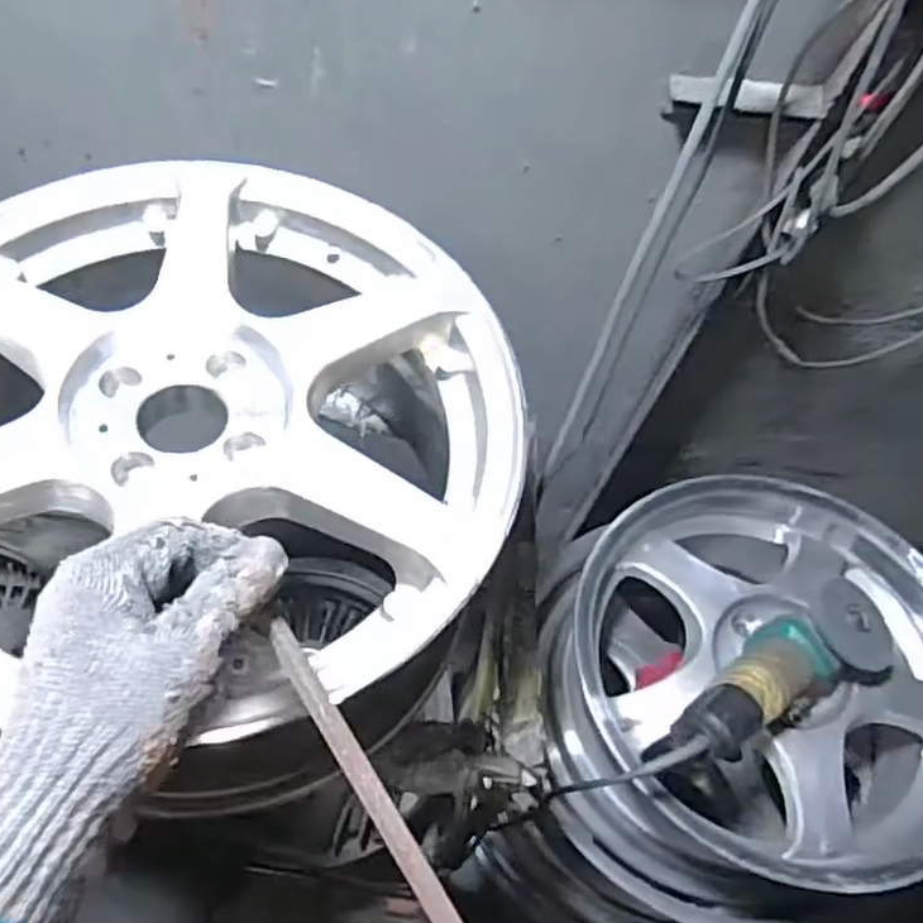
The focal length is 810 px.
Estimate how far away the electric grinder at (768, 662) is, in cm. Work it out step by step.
Opposite edges: (643, 764), (875, 607)
True size: about 27.3 cm
Size in the image = sqrt((875 - 643)^2 + (764 - 607)^2) = 280 px
Depth = focal length * true size / size in the image = 810 * 27.3 / 280 = 79.0 cm
